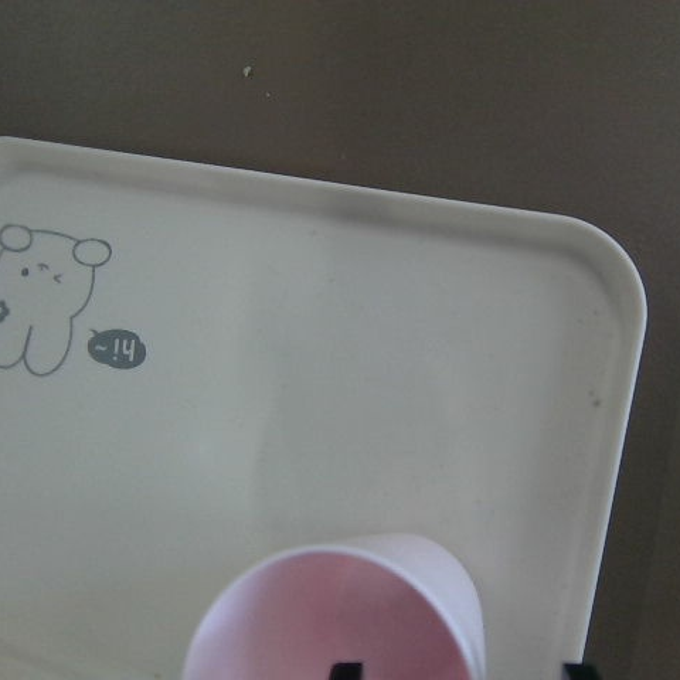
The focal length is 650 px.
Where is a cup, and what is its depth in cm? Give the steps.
Position in the image: (335, 624)
Endpoints: (211, 607), (479, 607)
Span in pixels = 479 - 211 = 268 px
True span ≈ 8.9 cm
Distance = focal length × true span / span in pixels = 650 × 8.9 / 268 = 21.6 cm
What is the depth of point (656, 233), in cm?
23.3
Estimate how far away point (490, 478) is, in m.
0.233
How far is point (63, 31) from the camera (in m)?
0.303
